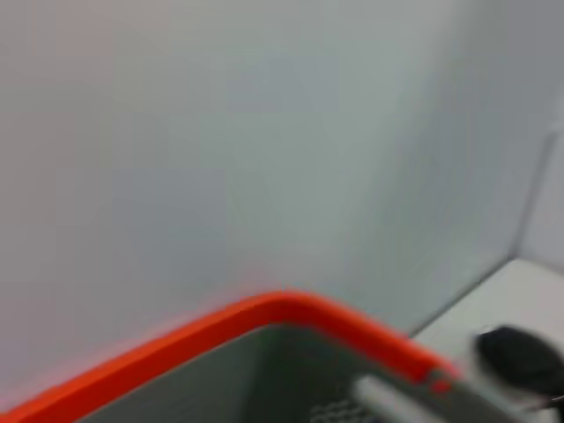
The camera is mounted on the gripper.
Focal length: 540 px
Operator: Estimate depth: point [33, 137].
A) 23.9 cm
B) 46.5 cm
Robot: A
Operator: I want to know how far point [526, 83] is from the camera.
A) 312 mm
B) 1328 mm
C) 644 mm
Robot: C
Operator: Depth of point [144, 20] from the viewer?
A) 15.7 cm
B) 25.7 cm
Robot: B
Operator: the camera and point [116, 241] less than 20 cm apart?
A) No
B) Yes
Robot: A
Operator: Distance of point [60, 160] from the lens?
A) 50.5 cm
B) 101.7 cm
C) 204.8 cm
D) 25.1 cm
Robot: D
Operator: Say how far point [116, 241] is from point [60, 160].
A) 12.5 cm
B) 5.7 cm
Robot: B
